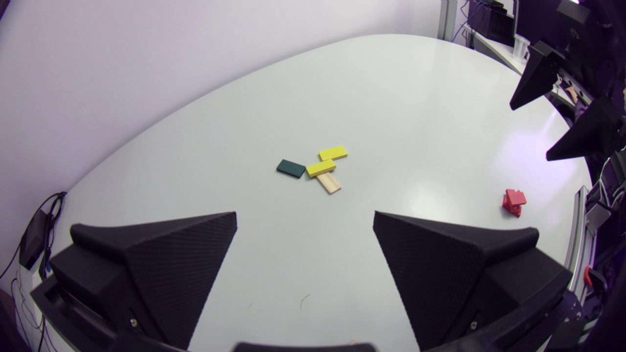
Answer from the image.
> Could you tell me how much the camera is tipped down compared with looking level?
53°
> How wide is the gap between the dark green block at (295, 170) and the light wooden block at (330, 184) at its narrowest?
25 millimetres
